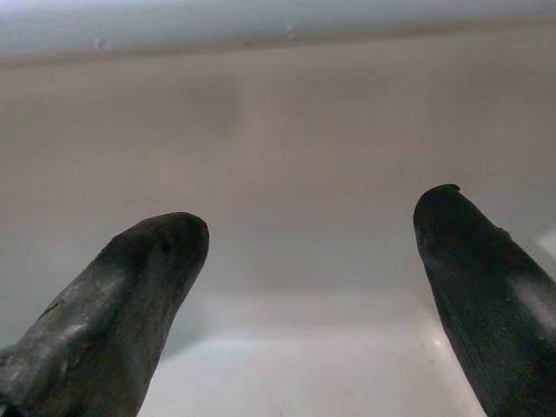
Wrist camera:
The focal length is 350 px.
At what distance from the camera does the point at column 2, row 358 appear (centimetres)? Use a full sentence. From the viewpoint of this photo, the point at column 2, row 358 is 5.4 cm away.
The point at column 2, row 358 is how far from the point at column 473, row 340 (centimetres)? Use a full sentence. The point at column 2, row 358 lies at a distance from the point at column 473, row 340 of about 8.3 cm.
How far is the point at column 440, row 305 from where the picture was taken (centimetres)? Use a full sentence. Judging by eye, the point at column 440, row 305 is 8.7 cm from the camera.
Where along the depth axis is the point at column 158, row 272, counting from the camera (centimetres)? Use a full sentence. The distance between the camera and the point at column 158, row 272 comes out to 7.4 cm.
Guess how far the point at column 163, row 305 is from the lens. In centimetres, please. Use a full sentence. In this image, the depth of the point at column 163, row 305 is roughly 7.8 cm.
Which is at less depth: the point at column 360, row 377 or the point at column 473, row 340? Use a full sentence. Of the point at column 360, row 377 and the point at column 473, row 340, nearest the camera position is the point at column 473, row 340.
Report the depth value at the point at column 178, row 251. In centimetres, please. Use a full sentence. In this image, the depth of the point at column 178, row 251 is roughly 8.6 cm.
